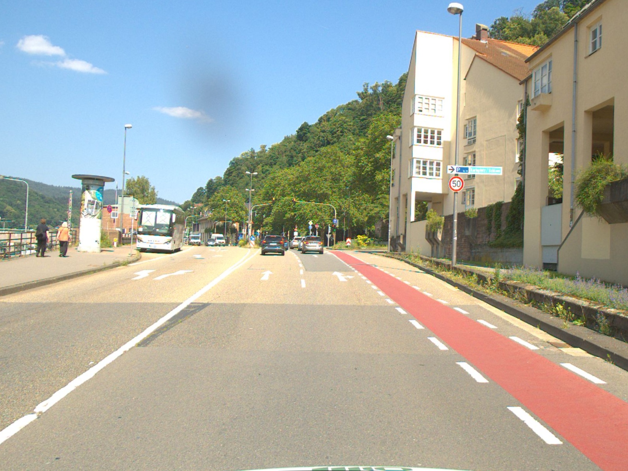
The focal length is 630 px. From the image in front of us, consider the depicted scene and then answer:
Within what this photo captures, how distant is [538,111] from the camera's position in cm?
2767

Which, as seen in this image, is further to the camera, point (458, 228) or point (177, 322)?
point (458, 228)

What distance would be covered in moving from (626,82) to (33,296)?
18.7 m

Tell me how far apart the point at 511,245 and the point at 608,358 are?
76.3 feet

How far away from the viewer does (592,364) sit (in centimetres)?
752

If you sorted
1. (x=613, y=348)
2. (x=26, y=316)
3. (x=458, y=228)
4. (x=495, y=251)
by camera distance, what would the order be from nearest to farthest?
(x=613, y=348) → (x=26, y=316) → (x=495, y=251) → (x=458, y=228)

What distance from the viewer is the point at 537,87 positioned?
28.6 meters

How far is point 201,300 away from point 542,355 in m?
8.56

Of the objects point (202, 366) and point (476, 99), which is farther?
point (476, 99)

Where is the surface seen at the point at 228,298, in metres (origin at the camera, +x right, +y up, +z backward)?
(-2.05, -1.43, -15.23)

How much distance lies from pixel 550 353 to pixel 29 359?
6609mm

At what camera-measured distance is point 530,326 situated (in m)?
10.7

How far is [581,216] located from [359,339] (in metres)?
14.8

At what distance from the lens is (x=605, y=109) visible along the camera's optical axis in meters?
24.4

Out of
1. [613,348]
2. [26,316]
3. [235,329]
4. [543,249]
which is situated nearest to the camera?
[613,348]

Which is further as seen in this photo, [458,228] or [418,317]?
[458,228]

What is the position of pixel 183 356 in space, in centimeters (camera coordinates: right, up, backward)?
(-161, -142, -788)

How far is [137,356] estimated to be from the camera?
788 cm

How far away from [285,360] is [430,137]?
5051 cm

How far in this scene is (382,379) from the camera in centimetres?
678

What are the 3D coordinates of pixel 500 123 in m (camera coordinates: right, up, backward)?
(14.06, 8.01, -47.38)

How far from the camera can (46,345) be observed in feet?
28.5

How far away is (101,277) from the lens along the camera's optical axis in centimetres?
2210
